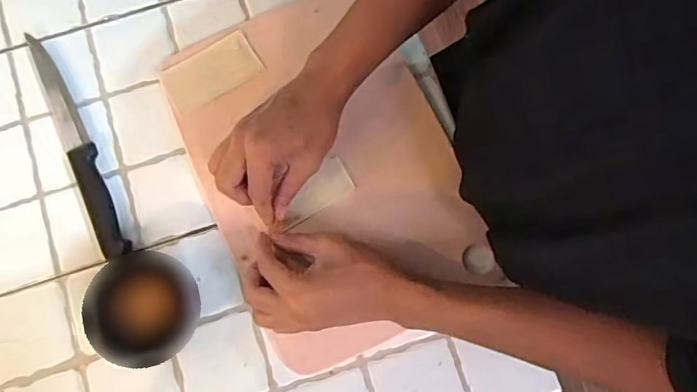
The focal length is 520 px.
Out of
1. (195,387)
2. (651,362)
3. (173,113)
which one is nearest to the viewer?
(651,362)

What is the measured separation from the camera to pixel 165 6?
549 millimetres

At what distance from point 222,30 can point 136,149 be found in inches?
5.96

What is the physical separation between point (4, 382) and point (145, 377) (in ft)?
0.416

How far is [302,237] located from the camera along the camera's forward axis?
1.538 feet

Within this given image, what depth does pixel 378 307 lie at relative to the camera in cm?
44.0

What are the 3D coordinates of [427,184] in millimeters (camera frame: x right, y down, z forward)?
(75, -11, 490)

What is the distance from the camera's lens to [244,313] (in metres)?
0.487

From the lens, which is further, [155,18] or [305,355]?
[155,18]

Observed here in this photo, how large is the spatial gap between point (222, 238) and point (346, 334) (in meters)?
0.149

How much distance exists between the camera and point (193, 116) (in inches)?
20.44

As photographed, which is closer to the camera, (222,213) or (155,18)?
(222,213)

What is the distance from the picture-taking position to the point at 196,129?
0.518m

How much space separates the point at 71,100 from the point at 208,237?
203 millimetres

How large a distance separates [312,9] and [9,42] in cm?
31.9

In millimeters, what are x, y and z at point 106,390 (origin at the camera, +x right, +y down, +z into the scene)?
(-221, 178, 472)

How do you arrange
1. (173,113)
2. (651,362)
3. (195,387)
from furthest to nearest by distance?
(173,113) → (195,387) → (651,362)

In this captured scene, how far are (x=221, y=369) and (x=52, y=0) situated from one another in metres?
0.423

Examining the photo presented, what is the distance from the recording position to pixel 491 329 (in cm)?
40.4

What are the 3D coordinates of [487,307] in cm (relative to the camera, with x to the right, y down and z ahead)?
(10.9, 8.7, 40.5)

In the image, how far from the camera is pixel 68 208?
507 millimetres

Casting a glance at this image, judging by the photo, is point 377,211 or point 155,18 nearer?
point 377,211

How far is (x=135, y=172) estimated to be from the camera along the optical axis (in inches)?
20.22
